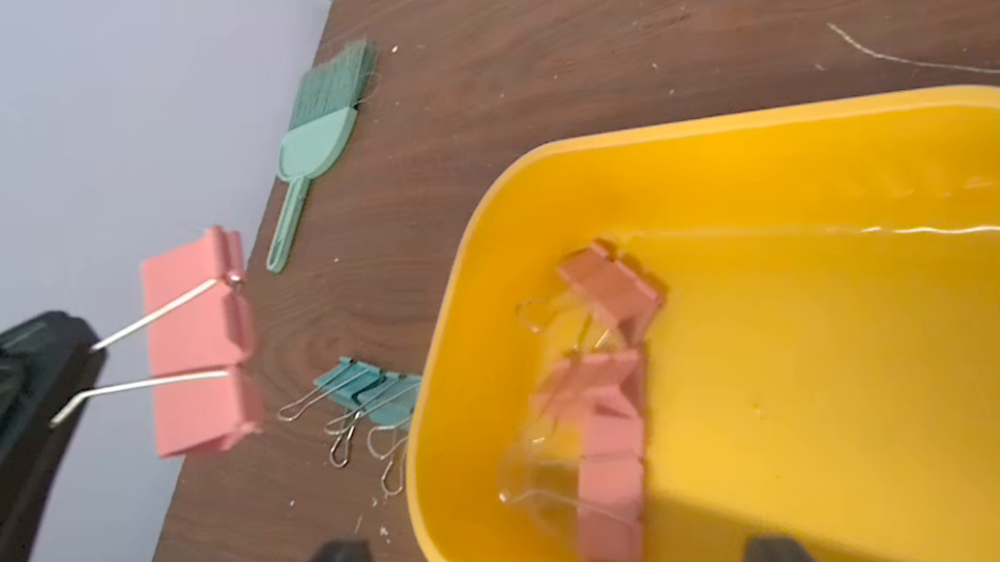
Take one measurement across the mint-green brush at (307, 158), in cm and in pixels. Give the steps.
Actual span ≈ 20.6 cm
Endpoints: (269, 269), (348, 44)
Span in pixels = √((348 − 269)² + (269 − 44)²) = 238 px
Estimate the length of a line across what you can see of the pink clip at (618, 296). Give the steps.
Actual span ≈ 5.1 cm
Endpoints: (575, 254), (649, 325)
Span in pixels = √((649 − 575)² + (325 − 254)²) = 103 px
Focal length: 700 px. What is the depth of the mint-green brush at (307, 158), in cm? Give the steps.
Depth = focal length × actual span / span in pixels = 700 × 20.6 / 238 = 60.6 cm
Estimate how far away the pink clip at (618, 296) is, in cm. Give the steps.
Depth = focal length × actual span / span in pixels = 700 × 5.1 / 103 = 34.7 cm
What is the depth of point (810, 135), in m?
0.23
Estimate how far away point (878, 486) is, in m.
0.23
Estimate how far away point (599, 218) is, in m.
0.34
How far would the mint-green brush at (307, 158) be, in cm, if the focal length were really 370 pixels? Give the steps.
Depth = focal length × actual span / span in pixels = 370 × 20.6 / 238 = 32.0 cm
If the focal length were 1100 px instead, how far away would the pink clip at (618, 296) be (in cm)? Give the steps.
Depth = focal length × actual span / span in pixels = 1100 × 5.1 / 103 = 54.5 cm
